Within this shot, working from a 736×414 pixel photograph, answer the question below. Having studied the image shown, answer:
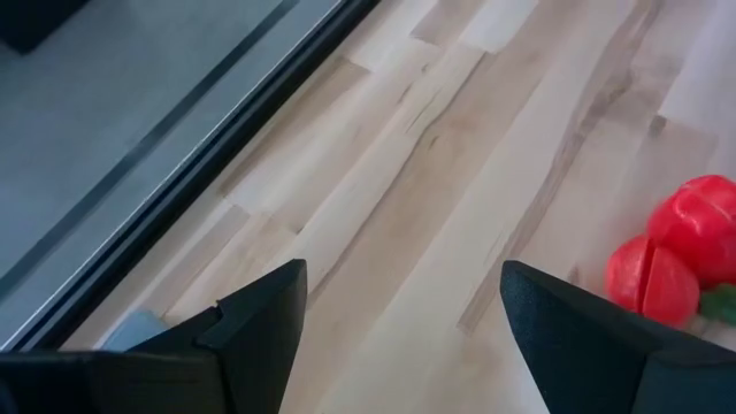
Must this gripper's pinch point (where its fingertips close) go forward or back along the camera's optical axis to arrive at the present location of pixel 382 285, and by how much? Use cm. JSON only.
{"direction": "forward", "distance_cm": 15.3}

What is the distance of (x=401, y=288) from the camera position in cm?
26.0

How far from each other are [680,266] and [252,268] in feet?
0.899

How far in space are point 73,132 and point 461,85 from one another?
2137 millimetres

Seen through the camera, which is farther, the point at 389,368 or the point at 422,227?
the point at 422,227

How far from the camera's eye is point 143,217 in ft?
0.976

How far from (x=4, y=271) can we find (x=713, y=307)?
7.053 feet

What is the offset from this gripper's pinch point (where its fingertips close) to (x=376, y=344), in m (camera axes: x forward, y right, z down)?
(0.137, -0.006, 0.070)

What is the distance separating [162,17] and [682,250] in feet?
8.394

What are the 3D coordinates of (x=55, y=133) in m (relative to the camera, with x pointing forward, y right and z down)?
(1.802, -1.545, -0.378)

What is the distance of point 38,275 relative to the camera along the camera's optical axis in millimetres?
1485

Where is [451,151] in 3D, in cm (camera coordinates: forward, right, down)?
(29.9, 6.4, -4.8)

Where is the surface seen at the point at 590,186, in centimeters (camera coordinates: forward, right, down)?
(27.0, 16.0, -1.8)

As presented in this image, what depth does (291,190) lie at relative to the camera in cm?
30.7

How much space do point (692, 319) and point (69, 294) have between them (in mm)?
427

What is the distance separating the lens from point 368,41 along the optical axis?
0.365 meters

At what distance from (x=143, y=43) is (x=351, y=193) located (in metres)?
2.289

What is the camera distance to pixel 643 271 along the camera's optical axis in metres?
0.207

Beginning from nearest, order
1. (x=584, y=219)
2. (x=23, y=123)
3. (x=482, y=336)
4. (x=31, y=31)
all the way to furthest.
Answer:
(x=482, y=336)
(x=584, y=219)
(x=23, y=123)
(x=31, y=31)

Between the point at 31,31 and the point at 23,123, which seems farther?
the point at 31,31

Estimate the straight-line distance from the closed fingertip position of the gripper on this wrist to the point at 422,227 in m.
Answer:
0.169

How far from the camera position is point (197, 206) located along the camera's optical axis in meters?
0.314

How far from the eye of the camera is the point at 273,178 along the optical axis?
1.032ft

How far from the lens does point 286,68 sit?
13.57 inches

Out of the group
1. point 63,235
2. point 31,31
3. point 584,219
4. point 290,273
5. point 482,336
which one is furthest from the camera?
point 31,31

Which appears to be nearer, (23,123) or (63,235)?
(63,235)

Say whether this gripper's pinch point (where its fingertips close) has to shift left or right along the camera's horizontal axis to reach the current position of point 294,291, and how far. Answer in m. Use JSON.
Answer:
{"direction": "left", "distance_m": 0.029}
